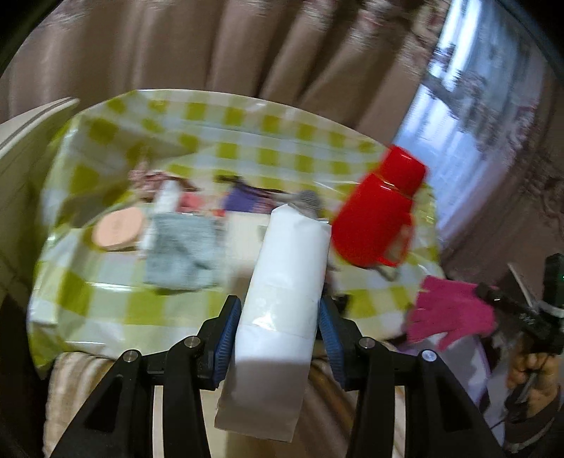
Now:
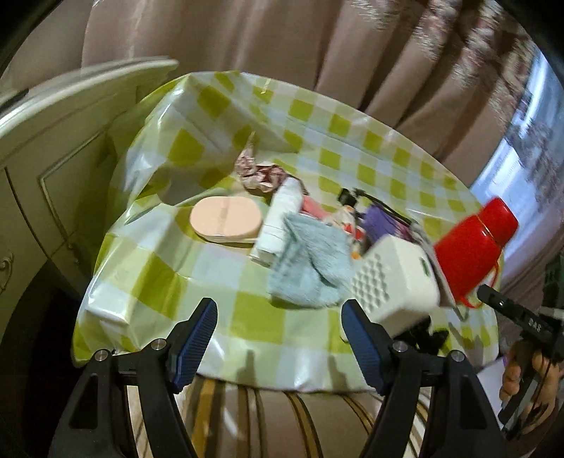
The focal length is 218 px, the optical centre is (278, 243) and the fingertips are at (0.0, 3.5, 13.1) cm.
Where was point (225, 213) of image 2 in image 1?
[118, 224]
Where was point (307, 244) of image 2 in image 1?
[170, 236]
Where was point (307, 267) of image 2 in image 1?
[175, 256]
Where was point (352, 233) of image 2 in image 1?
[223, 217]
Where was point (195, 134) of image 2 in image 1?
[90, 164]
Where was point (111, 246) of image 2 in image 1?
[40, 270]
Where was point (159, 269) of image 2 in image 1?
[73, 280]
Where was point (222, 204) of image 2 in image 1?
[115, 218]
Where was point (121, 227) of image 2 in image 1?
[45, 254]
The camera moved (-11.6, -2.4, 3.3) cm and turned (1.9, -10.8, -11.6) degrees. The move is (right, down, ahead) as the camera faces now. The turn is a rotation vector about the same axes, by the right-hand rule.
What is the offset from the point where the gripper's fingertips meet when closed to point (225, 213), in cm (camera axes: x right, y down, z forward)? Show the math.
In image 1: (118, 224)
Lens distortion: too large to triangulate
Estimated depth ≈ 28.8 cm
Right of the camera = (x - centre x) * depth / focal length = (225 - 278) * 28.8 / 218 = -7.0 cm
Down from the camera = (y - centre y) * depth / focal length = (213 - 243) * 28.8 / 218 = -4.0 cm
Offset = (right, down, depth) - fingertips = (-7.0, -4.0, 28.8) - (0.0, 3.5, 13.1) = (-7.0, -7.5, 15.7) cm
Would closing now pinch that exact spot? no
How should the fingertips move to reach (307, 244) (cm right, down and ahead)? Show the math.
In image 1: (170, 236)
Lens distortion: too large to triangulate
Estimated depth ≈ 24.6 cm
Right of the camera = (x - centre x) * depth / focal length = (307 - 278) * 24.6 / 218 = 3.3 cm
Down from the camera = (y - centre y) * depth / focal length = (244 - 243) * 24.6 / 218 = 0.1 cm
Offset = (right, down, depth) - fingertips = (3.3, 0.1, 24.6) - (0.0, 3.5, 13.1) = (3.3, -3.4, 11.5) cm
Would closing now pinch that exact spot? no
